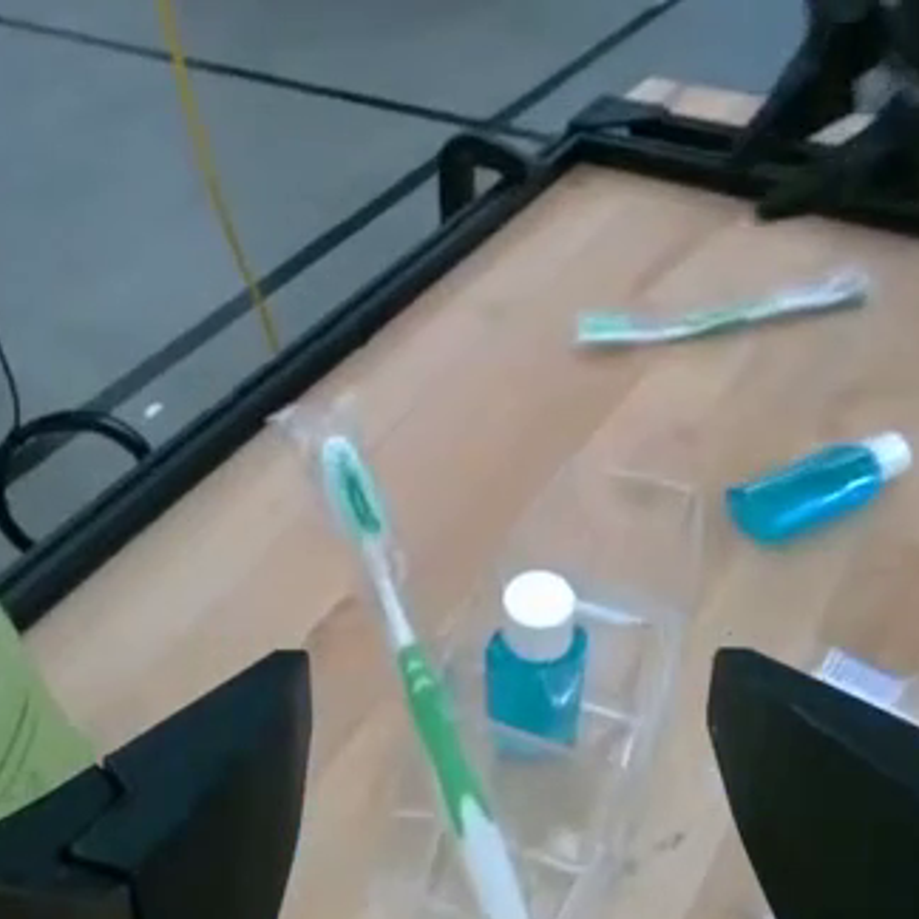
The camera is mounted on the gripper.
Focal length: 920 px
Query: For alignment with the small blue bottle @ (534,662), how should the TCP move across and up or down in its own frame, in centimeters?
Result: Aligning the claw with the small blue bottle @ (534,662) in the end effector's frame takes 2.8 cm right and 10.0 cm down.
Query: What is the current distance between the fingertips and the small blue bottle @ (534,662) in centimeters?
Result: About 21.3 cm from the small blue bottle @ (534,662).
